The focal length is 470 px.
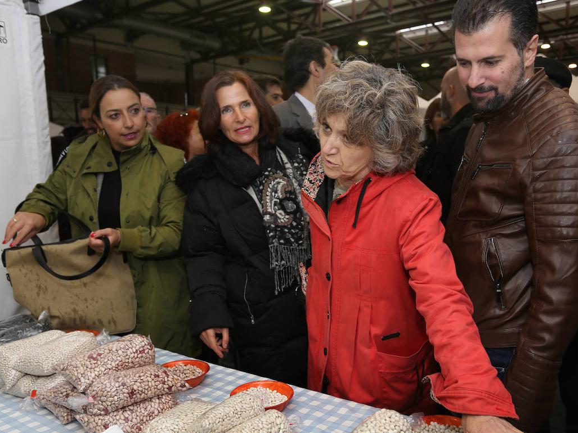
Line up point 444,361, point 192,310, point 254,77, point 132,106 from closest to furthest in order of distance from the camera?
point 444,361, point 192,310, point 132,106, point 254,77

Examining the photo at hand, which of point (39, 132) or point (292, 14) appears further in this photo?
point (292, 14)

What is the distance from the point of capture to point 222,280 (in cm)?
181

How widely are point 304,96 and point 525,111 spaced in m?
1.76

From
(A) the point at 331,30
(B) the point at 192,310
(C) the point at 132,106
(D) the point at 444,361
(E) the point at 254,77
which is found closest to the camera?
(D) the point at 444,361

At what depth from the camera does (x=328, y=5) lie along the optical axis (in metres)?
9.76

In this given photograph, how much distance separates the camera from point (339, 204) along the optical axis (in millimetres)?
1392

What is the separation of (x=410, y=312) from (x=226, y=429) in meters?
0.61

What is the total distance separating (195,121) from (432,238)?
83.8 inches

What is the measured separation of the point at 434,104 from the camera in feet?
14.3

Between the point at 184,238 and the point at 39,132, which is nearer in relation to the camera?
the point at 184,238

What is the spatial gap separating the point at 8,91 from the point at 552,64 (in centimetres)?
239

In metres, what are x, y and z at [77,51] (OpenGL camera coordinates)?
(-5.46, 4.28, -12.43)

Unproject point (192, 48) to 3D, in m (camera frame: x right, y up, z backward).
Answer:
(-2.53, 4.44, -12.57)

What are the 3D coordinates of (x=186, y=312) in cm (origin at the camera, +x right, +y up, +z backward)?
(-47, -44, -219)

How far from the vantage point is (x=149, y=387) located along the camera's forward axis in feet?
3.73

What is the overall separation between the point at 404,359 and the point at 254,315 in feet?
2.17

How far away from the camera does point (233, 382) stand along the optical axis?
54.0 inches

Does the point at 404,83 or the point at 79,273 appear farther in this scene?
the point at 79,273

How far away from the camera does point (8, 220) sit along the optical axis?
7.55 ft

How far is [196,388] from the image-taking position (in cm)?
134

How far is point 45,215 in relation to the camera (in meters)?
2.07

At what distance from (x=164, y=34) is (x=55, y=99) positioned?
10.8 ft
